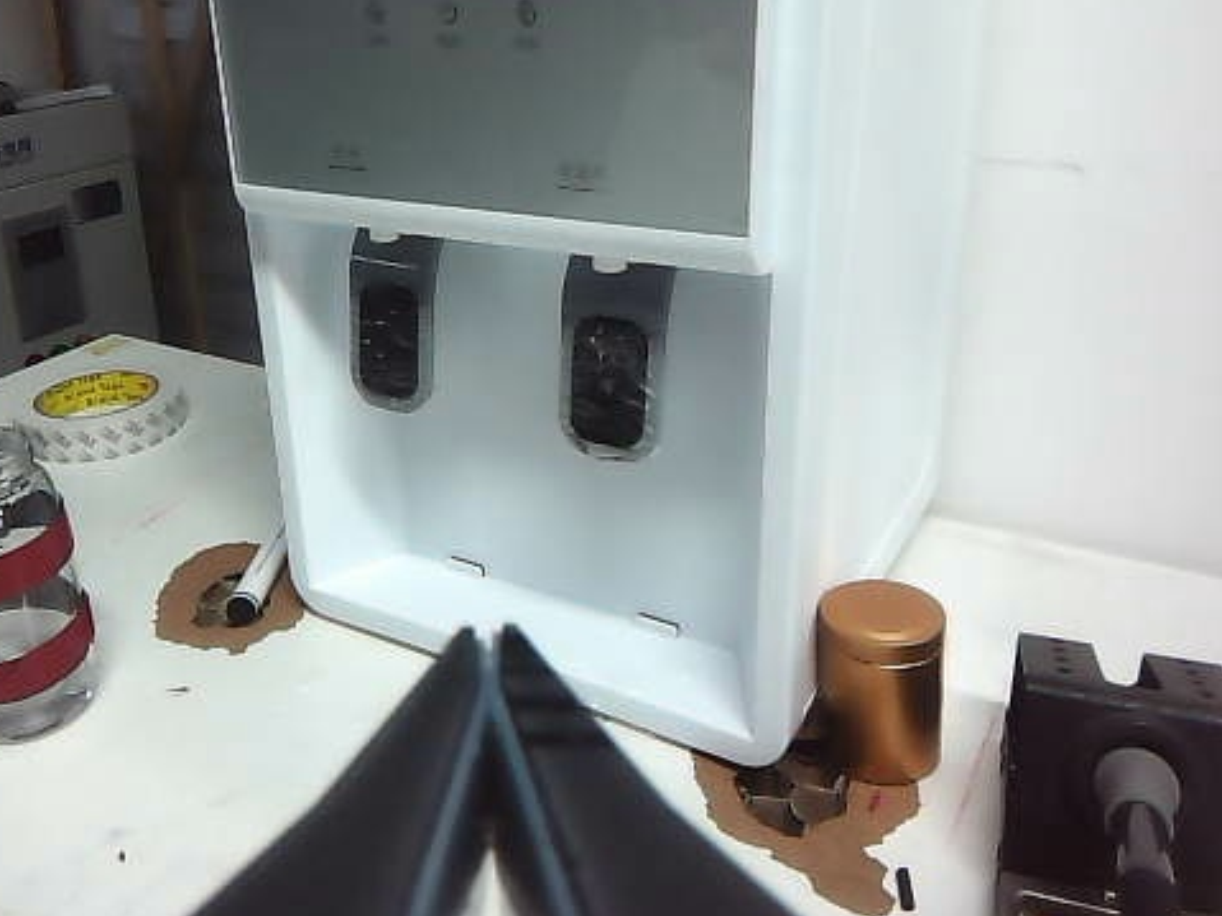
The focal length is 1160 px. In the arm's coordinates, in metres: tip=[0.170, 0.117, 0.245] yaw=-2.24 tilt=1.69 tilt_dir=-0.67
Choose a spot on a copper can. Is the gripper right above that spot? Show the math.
Copper can: at (878, 636)
Spot straight below the gripper: below the picture
Offset right in the picture ≈ 0.152 m
Offset up in the picture ≈ 0.285 m
Picture right, in the arm's axes = (cos(yaw), sin(yaw)) = (cos(-2.24), sin(-2.24)) = (-0.620, -0.784)
Picture up, in the arm's axes = (-sin(yaw), cos(yaw)) = (0.784, -0.620)
Move = offset right × picture right + offset up × picture up = 0.152 × (-0.620, -0.784) + 0.285 × (0.784, -0.620) = (0.129, -0.296) m
New position = tip + move = (0.170, 0.117) + (0.129, -0.296) = (0.299, -0.179) m
Length of the move = √(0.129² + (-0.296)²) = 0.323 m
Lined up (within 0.02 m)? 0.323 ≥ 0.02, so no
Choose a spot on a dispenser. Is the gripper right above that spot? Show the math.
Dispenser: at (595, 29)
Spot straight below the gripper: below the picture
Offset right in the picture ≈ 0.044 m
Offset up in the picture ≈ 0.312 m
Picture right, in the arm's axes = (cos(yaw), sin(yaw)) = (cos(-2.24), sin(-2.24)) = (-0.620, -0.784)
Picture up, in the arm's axes = (-sin(yaw), cos(yaw)) = (0.784, -0.620)
Move = offset right × picture right + offset up × picture up = 0.044 × (-0.620, -0.784) + 0.312 × (0.784, -0.620) = (0.217, -0.228) m
New position = tip + move = (0.170, 0.117) + (0.217, -0.228) = (0.387, -0.111) m
Length of the move = √(0.217² + (-0.228)²) = 0.315 m
Lined up (within 0.02 m)? 0.315 ≥ 0.02, so no
